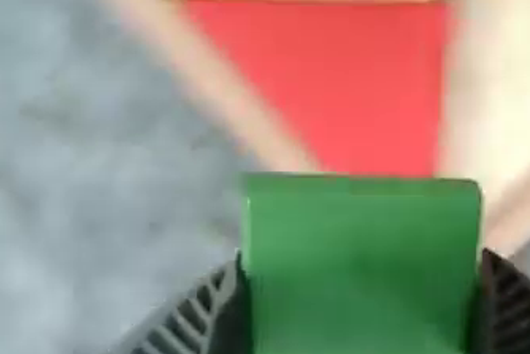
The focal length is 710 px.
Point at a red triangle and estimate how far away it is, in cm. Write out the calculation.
Location: (351, 70)
Endpoints: (311, 149), (312, 1)
Span in pixels = sqrt((312 - 311)^2 + (149 - 1)^2) = 148 px
Real span: about 3.6 cm
Distance from the camera = focal length * real span / span in pixels = 710 * 3.6 / 148 = 17.3 cm
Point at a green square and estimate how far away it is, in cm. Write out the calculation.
Location: (357, 264)
Endpoints: (249, 281), (473, 288)
Span in pixels = sqrt((473 - 249)^2 + (288 - 281)^2) = 224 px
Real span: about 3.7 cm
Distance from the camera = focal length * real span / span in pixels = 710 * 3.7 / 224 = 11.7 cm
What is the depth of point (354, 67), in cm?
17.5
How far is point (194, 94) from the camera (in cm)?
18.7
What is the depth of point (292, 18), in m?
0.172
